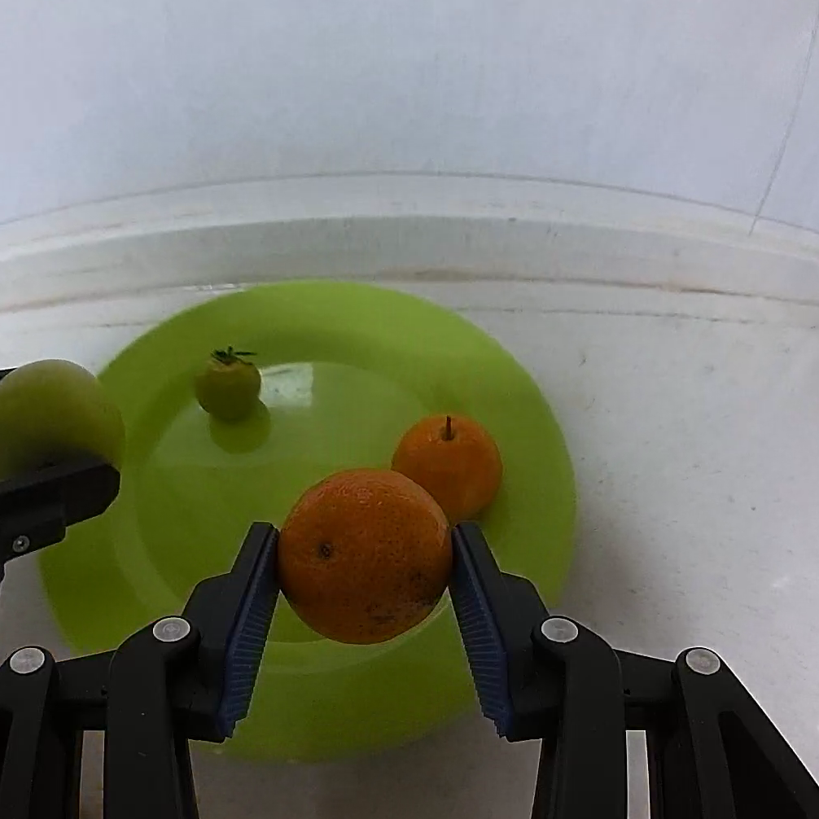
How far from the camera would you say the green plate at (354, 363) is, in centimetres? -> Around 24.5 cm.
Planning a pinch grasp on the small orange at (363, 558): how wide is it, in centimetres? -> Around 3.9 cm.
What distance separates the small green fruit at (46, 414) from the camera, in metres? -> Around 0.120 m.
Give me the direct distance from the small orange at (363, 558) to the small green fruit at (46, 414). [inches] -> Around 3.7 in.
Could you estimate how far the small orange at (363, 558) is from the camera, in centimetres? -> Around 10.2 cm.
